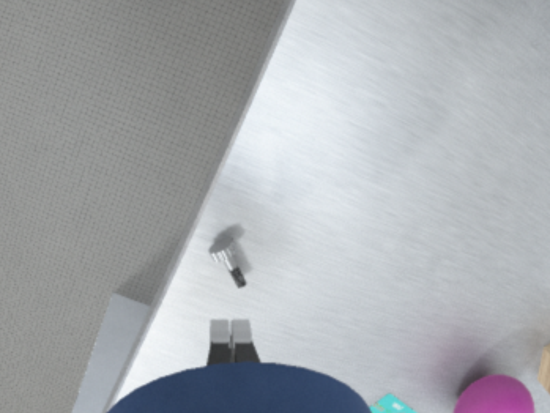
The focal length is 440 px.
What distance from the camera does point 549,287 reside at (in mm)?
295

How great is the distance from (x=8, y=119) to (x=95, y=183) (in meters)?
0.281

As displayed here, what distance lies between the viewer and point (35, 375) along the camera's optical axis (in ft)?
4.040

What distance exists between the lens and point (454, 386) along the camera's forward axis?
0.315 metres

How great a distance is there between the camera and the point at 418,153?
0.775 ft

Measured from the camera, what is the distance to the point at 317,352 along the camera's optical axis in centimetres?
27.6

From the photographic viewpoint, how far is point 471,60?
8.74 inches

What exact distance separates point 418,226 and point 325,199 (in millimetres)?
62

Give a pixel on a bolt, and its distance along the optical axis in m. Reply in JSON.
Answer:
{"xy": [224, 253], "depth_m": 0.223}

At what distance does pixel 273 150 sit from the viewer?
0.223 m

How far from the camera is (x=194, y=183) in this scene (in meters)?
1.070

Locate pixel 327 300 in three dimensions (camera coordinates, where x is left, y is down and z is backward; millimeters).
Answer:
(-32, 56, -261)

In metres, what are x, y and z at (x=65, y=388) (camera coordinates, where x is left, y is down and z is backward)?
(0.666, 0.627, -1.263)
